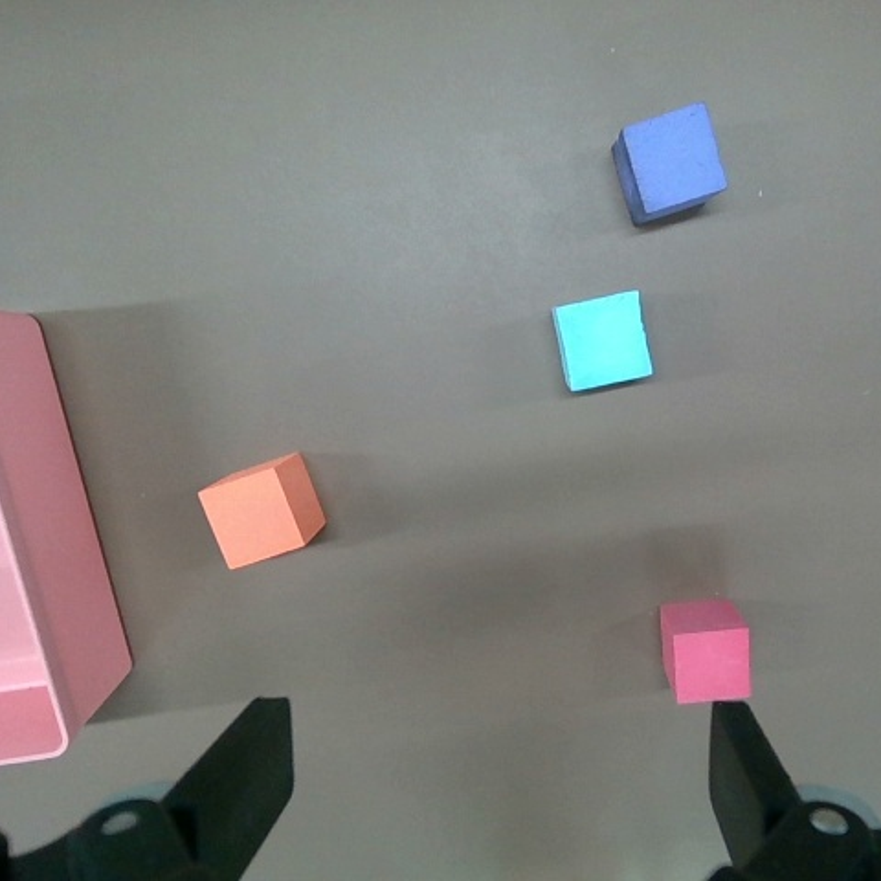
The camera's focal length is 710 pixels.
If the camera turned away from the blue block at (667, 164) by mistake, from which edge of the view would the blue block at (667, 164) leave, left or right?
right

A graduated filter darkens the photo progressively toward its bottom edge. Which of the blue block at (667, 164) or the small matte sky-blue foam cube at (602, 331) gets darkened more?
the small matte sky-blue foam cube

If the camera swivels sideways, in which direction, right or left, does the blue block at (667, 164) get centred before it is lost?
right

